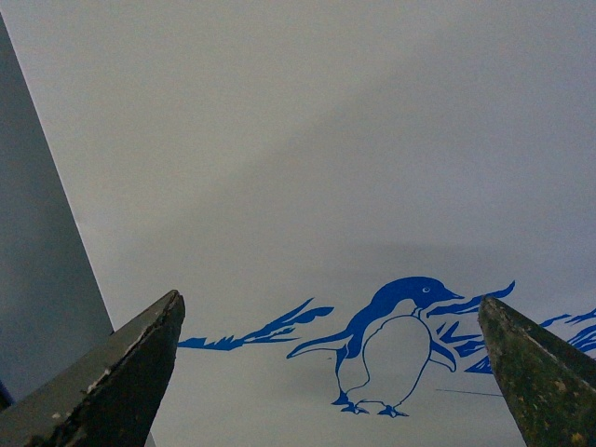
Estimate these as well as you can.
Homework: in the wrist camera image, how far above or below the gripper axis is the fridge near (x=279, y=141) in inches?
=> up: 0.6 inches
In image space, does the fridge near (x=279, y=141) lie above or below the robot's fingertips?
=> above
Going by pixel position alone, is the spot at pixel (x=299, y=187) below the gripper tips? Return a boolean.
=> false
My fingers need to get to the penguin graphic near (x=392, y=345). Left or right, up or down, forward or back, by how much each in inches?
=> right: 2.1 inches; down: 4.6 inches; forward: 3.7 inches
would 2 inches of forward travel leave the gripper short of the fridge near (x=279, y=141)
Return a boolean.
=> true
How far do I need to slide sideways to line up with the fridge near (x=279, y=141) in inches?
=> left: 0.7 inches
